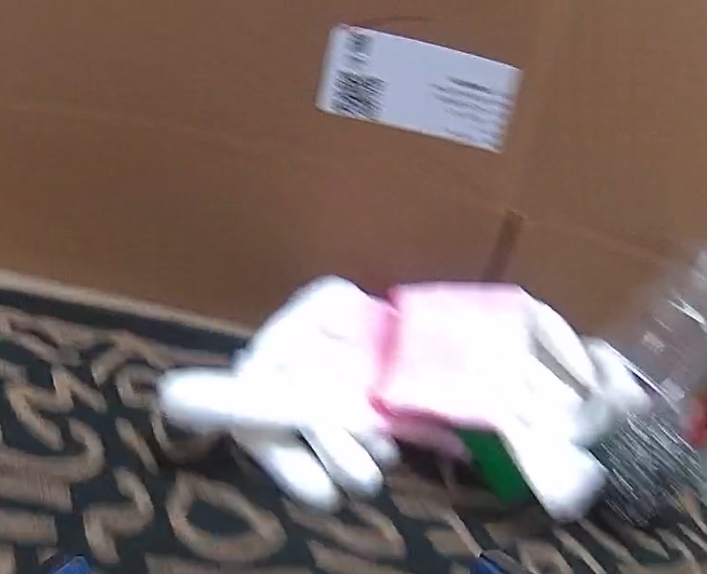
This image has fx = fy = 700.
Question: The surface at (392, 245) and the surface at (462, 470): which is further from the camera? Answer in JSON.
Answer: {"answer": "surface at (392, 245)"}

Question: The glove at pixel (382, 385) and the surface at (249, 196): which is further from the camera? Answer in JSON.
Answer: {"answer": "surface at (249, 196)"}

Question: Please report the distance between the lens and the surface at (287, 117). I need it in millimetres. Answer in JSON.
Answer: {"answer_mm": 299}

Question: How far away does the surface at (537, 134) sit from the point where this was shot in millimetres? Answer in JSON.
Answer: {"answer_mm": 303}

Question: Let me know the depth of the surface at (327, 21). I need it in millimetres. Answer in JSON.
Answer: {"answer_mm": 281}

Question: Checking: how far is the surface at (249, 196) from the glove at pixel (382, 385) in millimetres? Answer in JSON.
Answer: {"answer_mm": 113}

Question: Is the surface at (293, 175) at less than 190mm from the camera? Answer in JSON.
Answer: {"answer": false}

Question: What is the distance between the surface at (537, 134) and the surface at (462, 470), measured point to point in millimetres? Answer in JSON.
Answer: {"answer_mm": 153}

